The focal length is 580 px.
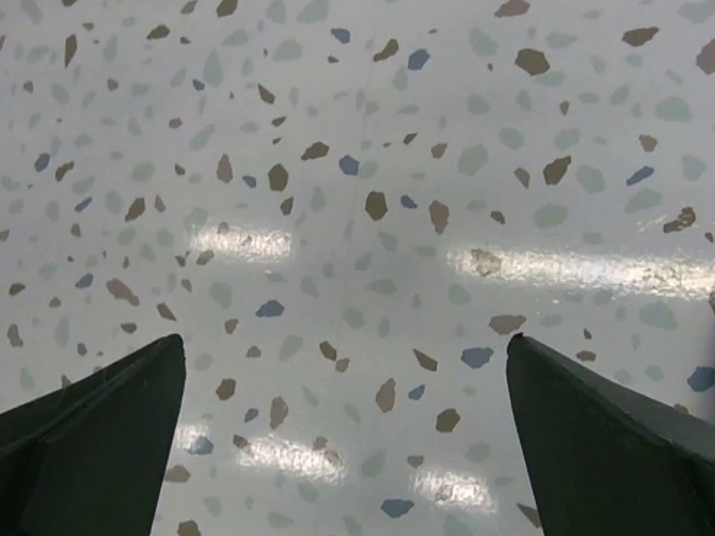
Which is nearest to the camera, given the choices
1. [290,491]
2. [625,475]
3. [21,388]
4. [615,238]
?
[625,475]

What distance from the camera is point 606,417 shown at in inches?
3.64

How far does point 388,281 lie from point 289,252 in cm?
6.9

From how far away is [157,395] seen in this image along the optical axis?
0.127 m

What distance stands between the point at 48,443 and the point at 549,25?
1.195 ft

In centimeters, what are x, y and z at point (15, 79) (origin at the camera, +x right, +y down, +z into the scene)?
(-27.4, -15.1, 45.4)

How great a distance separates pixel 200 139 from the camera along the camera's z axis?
1.331ft

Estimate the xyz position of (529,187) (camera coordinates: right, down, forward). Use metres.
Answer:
(0.103, -0.048, 0.347)

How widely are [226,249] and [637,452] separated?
0.336m

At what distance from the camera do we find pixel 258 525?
0.360 meters

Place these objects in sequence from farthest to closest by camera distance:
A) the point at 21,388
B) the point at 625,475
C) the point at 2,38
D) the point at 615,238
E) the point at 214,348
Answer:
the point at 2,38 > the point at 21,388 > the point at 214,348 > the point at 615,238 > the point at 625,475

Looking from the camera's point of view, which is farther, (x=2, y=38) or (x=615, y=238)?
(x=2, y=38)

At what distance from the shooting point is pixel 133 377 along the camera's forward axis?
0.372 ft

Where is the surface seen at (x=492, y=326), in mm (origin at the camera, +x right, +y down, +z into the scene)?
(80, 35, 341)

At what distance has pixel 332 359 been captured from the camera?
362mm

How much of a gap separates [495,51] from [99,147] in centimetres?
29.0

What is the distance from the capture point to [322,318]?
0.367 meters

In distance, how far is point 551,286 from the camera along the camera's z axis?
33.6 cm

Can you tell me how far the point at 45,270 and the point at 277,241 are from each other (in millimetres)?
187

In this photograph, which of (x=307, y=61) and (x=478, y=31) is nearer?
(x=478, y=31)

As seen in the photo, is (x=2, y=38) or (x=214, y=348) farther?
(x=2, y=38)

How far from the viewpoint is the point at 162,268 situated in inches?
15.75

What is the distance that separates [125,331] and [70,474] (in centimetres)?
33.5
